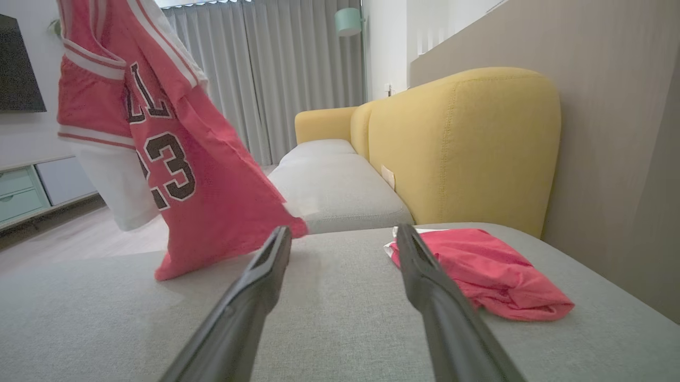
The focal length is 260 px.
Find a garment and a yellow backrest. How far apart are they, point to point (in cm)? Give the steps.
Garment: at (170, 158), depth ≈ 31.3 cm
Yellow backrest: at (462, 143), depth ≈ 58.8 cm
Gap across the image ≈ 49.1 cm
Depth gap = 58.8 − 31.3 = 27.5 cm
Total distance = √(gap across the image² + depth gap²) = √(49.1² + 27.5²) = 56.3 cm
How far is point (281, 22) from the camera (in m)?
3.312
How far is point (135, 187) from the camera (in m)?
0.309
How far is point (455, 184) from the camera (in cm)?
62.3
